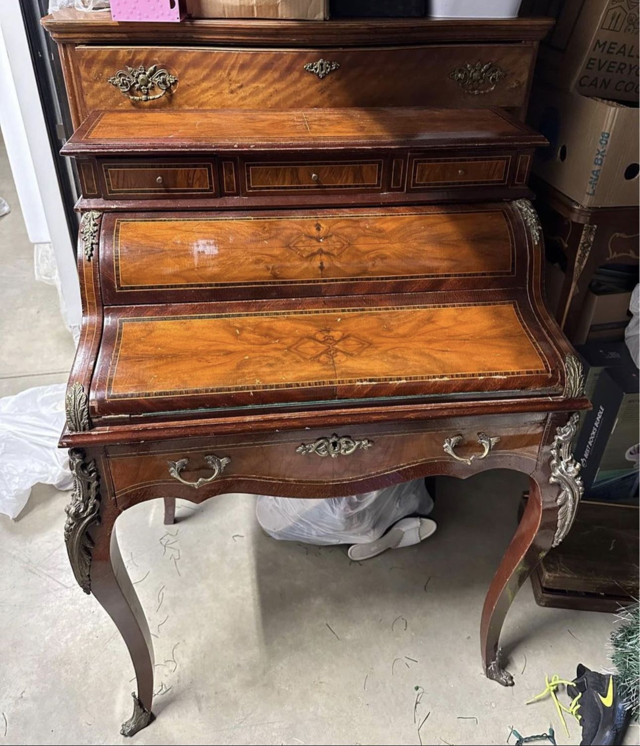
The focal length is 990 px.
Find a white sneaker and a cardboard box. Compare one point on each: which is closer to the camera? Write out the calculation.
White sneaker: at (395, 538), depth ≈ 232.4 cm
Cardboard box: at (587, 147), depth ≈ 211.0 cm
Comparison: 211.0 < 232.4
Closer to the camera: cardboard box
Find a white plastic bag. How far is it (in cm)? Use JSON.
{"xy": [342, 514], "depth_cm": 225.9}
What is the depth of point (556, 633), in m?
2.19
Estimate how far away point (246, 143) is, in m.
1.77
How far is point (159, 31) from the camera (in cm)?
185.9
